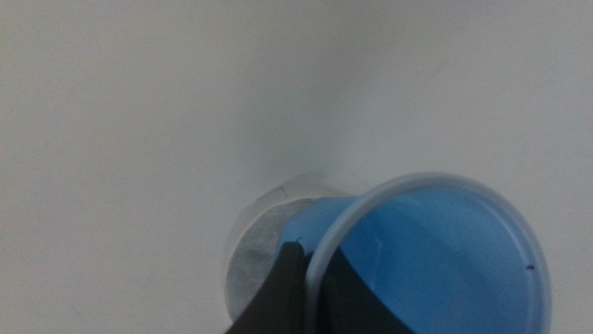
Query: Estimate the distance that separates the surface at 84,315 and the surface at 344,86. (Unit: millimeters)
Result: 170
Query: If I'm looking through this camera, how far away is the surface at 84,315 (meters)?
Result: 0.201
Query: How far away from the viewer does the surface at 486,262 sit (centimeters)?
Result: 16.6
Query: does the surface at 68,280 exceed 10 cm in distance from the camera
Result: Yes.
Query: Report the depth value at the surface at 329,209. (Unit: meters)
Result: 0.214
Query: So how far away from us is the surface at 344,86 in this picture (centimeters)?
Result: 21.8
